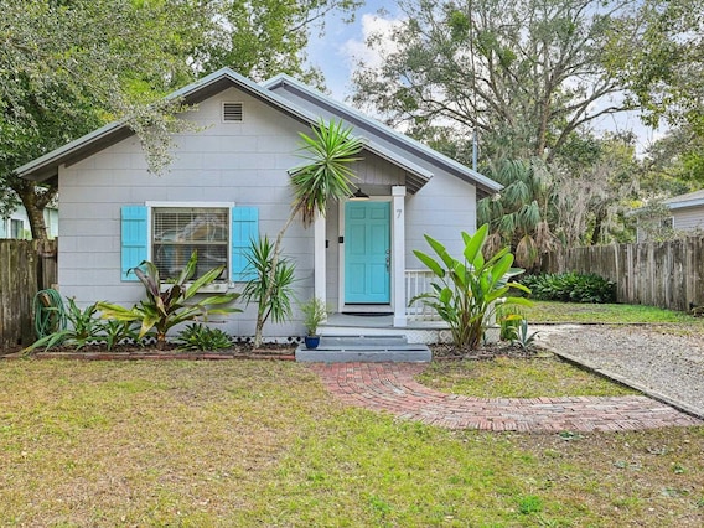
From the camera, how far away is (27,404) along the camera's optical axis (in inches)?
205

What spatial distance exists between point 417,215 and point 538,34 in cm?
1609

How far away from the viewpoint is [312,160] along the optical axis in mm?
7831

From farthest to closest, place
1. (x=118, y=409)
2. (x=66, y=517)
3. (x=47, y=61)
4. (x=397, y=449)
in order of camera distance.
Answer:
1. (x=47, y=61)
2. (x=118, y=409)
3. (x=397, y=449)
4. (x=66, y=517)

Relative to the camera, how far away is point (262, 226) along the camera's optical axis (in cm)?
845

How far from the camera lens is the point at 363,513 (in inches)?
121

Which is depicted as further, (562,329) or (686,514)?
(562,329)

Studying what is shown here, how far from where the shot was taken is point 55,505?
3173 mm

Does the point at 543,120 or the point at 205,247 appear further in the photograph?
the point at 543,120

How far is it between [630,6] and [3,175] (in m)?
22.8

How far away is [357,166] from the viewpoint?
8453mm

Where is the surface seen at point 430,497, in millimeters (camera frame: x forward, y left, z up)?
(3279, -500, -1484)

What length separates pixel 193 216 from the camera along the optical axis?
8.44 metres

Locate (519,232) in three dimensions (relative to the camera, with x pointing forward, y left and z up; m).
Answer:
(17.96, -5.85, 1.10)

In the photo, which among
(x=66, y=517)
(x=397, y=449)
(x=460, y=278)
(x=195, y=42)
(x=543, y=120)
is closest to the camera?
(x=66, y=517)

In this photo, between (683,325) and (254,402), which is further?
(683,325)

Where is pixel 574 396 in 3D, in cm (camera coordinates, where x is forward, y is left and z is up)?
(559, -241, -143)

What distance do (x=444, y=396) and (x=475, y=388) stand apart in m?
0.51

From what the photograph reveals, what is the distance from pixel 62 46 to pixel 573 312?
11994 millimetres

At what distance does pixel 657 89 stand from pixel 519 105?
58.9 ft

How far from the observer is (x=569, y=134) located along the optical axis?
2442 cm

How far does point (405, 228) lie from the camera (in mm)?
9519

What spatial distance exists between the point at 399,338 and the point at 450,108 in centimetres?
1920
